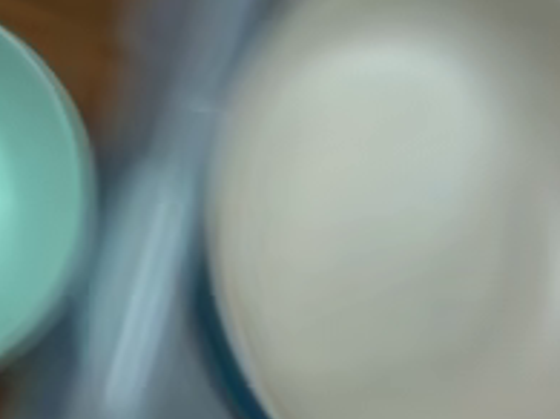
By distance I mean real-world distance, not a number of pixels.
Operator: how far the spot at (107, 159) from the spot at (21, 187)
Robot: 40 millimetres.
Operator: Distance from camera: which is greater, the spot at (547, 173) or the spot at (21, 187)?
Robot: The spot at (547, 173).
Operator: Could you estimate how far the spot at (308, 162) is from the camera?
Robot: 364 millimetres.
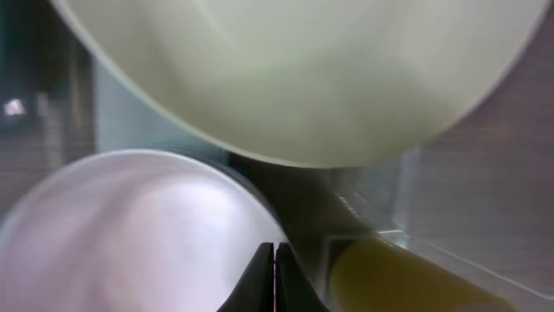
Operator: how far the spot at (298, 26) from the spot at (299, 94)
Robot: 35 millimetres.
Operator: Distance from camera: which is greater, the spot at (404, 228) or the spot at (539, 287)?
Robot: The spot at (539, 287).
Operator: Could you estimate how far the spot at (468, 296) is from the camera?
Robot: 124 millimetres.
